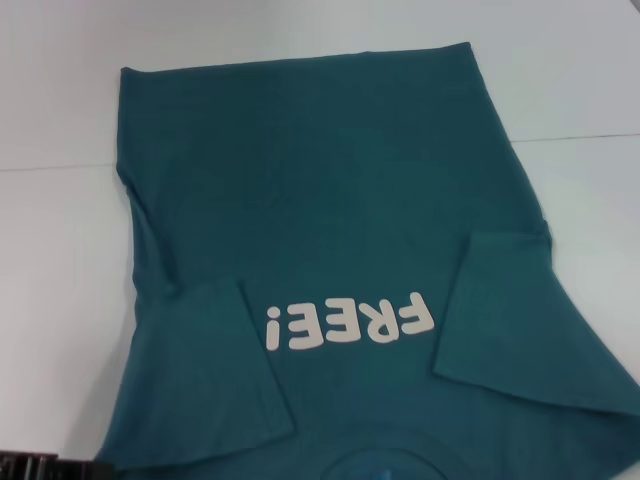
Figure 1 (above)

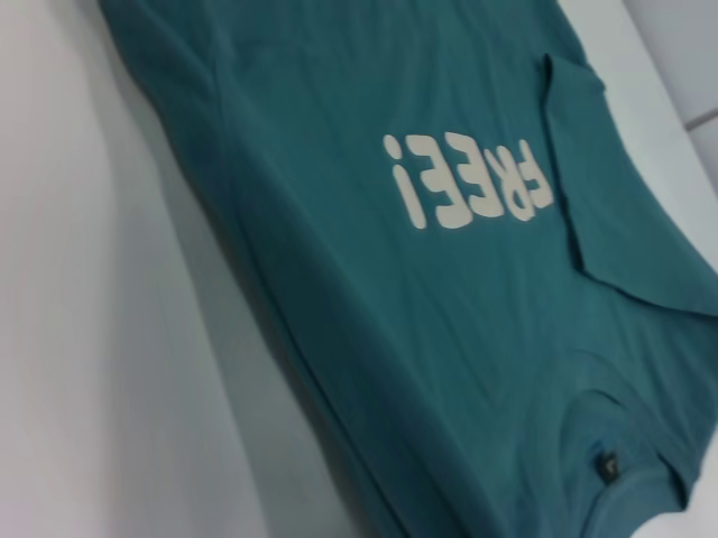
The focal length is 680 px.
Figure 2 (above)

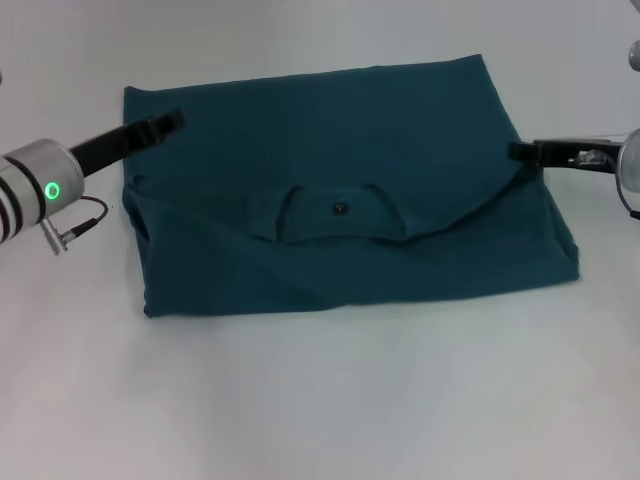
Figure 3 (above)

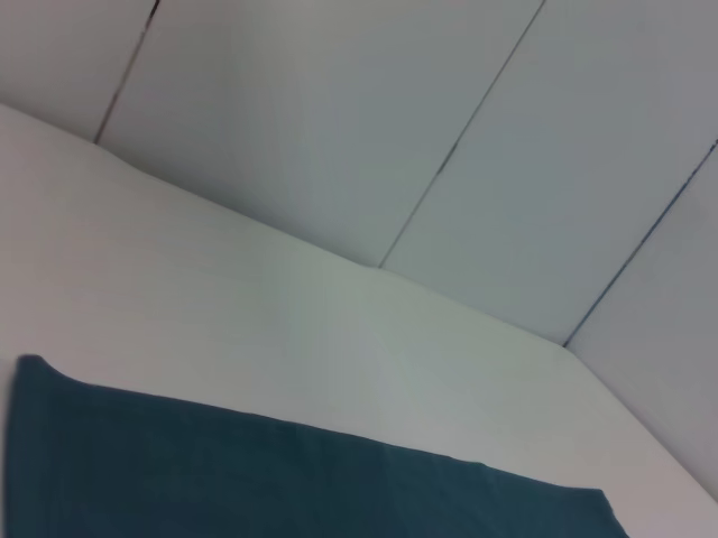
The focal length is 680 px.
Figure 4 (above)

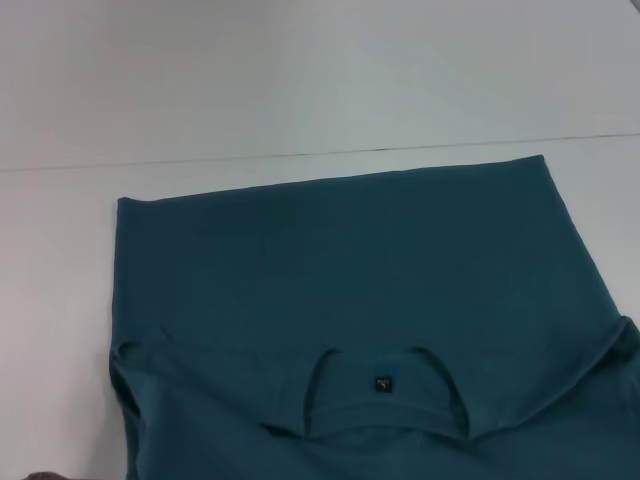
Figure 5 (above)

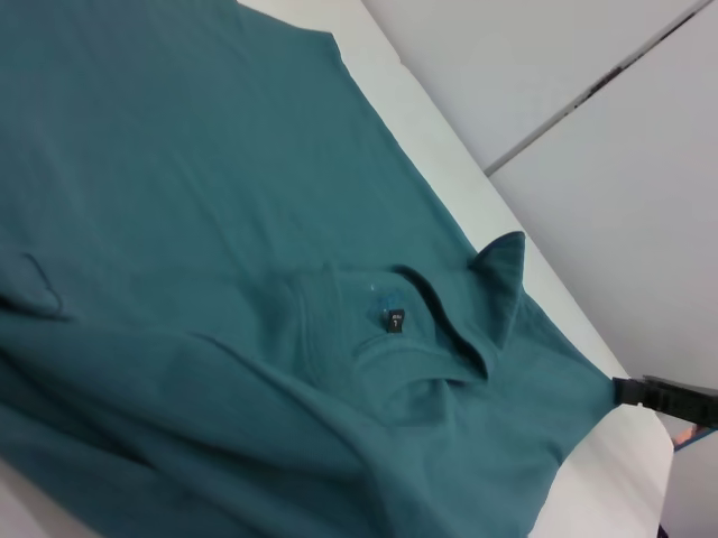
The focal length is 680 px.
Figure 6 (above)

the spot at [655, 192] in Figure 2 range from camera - 25.6in
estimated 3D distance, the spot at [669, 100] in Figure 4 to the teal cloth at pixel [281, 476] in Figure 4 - 31.1in
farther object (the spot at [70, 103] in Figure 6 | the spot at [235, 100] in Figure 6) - the spot at [235, 100] in Figure 6
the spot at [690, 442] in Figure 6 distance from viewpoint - 33.7in
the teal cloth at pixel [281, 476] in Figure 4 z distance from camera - 16.9in
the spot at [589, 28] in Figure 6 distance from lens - 32.9in
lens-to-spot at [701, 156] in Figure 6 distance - 31.4in
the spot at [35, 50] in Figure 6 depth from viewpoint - 12.9in
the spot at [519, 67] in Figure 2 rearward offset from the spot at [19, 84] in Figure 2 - 10.2in
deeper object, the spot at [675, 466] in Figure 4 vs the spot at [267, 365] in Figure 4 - the spot at [675, 466] in Figure 4
